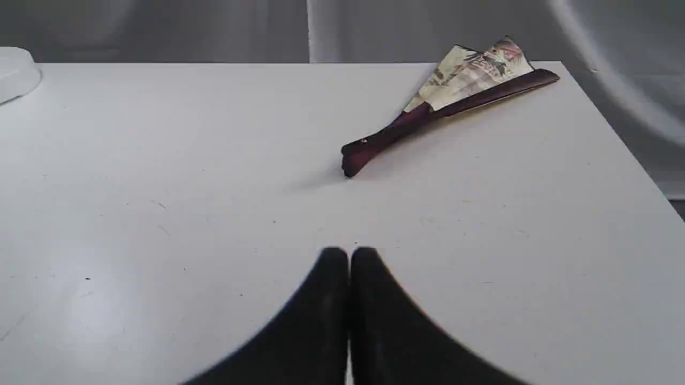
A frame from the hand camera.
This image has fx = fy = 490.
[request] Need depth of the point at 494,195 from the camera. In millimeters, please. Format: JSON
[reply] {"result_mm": 428}
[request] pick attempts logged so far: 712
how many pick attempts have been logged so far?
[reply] 712 pick attempts
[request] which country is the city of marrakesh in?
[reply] morocco
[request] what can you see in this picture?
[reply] a hand fan with dark maroon ribs on a pale table, part of a white rounded object at the left edge, and the dark gripper at the bottom.
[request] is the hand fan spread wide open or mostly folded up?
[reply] it's mostly folded up, with a bit of the patterned part showing.
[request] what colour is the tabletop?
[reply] white
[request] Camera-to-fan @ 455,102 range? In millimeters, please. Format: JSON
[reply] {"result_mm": 537}
